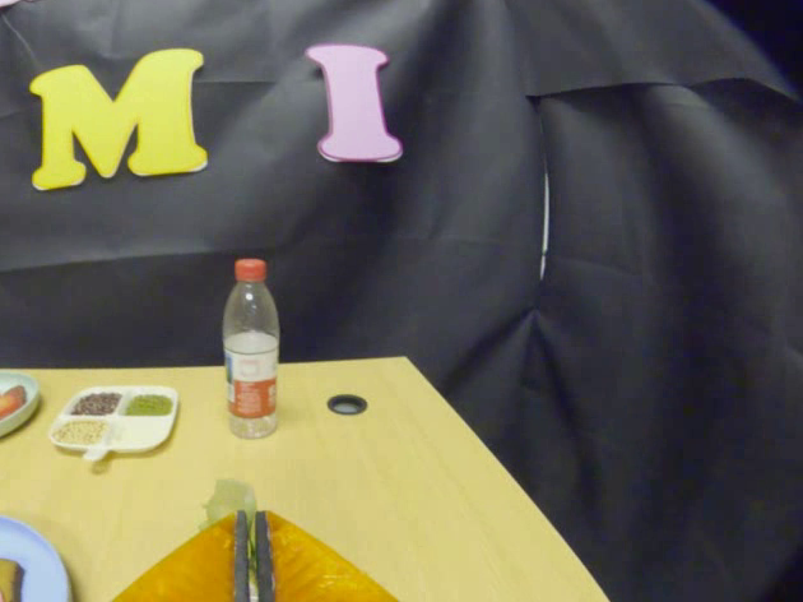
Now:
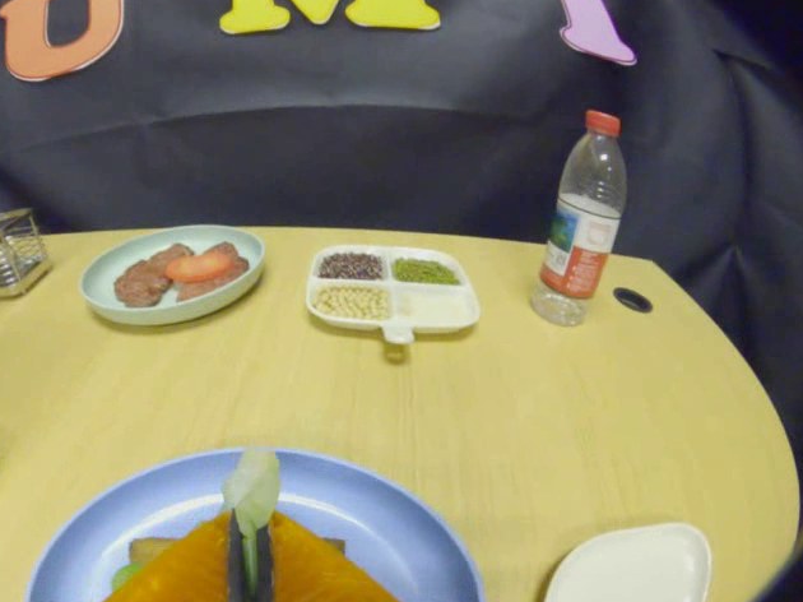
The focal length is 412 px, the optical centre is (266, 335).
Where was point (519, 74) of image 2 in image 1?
[272, 203]
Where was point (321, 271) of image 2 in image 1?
[73, 409]
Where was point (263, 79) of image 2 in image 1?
[60, 236]
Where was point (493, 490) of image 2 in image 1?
[123, 558]
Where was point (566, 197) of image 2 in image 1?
[227, 340]
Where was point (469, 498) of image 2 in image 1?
[105, 560]
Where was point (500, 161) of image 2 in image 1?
hidden
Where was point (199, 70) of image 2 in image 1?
[17, 225]
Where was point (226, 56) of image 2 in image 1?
[37, 211]
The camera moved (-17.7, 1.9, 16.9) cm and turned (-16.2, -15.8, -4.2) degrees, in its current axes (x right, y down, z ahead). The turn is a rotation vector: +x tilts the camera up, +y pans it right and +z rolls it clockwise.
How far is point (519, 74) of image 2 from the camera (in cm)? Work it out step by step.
Match in image 1: (272, 203)
Lens distortion: too large to triangulate
Depth by eye: about 42.1 cm
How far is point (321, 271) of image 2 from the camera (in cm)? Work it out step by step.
Match in image 1: (73, 409)
Lens distortion: too large to triangulate
Depth by eye: about 42.8 cm
